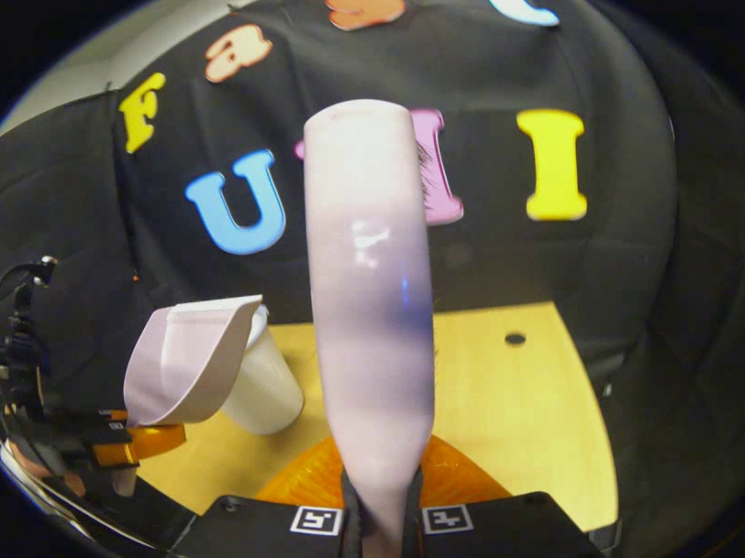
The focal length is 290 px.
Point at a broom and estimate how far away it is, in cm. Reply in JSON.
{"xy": [367, 317], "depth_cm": 7.8}
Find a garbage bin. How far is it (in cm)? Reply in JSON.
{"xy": [263, 384], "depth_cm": 48.1}
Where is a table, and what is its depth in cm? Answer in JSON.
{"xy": [519, 409], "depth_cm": 46.4}
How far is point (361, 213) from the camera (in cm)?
7.5
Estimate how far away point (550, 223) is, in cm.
56.9
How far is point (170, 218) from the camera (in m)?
0.763
